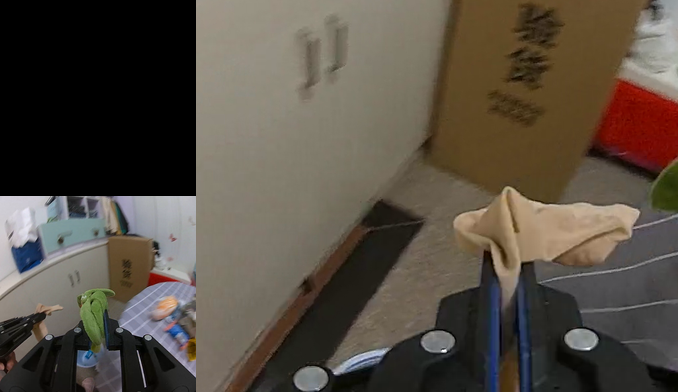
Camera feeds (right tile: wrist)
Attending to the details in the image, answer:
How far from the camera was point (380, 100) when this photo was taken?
0.871 meters

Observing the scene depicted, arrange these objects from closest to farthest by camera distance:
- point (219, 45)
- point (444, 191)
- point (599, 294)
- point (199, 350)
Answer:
point (599, 294) → point (219, 45) → point (199, 350) → point (444, 191)

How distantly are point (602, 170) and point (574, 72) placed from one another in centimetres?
59.1

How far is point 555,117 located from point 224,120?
0.818 metres

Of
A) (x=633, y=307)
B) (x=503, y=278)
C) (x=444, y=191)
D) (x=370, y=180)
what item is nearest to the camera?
(x=503, y=278)

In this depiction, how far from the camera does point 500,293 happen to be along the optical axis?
0.102m

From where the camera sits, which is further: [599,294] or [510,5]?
[510,5]

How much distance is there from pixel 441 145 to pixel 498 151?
18.9 centimetres

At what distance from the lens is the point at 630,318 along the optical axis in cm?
31.2

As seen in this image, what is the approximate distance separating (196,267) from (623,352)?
61.3cm

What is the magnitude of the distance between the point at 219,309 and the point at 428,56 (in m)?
0.761

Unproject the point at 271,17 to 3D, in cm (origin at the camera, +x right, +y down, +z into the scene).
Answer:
(-22.6, -22.4, 46.7)

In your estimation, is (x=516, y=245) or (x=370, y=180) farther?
(x=370, y=180)

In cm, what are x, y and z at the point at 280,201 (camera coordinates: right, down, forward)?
(-27.9, 1.3, 68.6)

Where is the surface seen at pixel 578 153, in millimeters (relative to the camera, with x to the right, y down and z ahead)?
(390, -114, 1073)

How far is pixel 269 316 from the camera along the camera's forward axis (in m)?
0.797

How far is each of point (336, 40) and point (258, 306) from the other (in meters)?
0.523

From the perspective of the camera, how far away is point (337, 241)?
3.265ft

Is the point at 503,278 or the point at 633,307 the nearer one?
the point at 503,278

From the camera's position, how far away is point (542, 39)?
90.7 centimetres

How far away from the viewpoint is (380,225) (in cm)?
112.2

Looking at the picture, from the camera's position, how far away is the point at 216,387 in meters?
0.669

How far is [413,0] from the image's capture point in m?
0.786
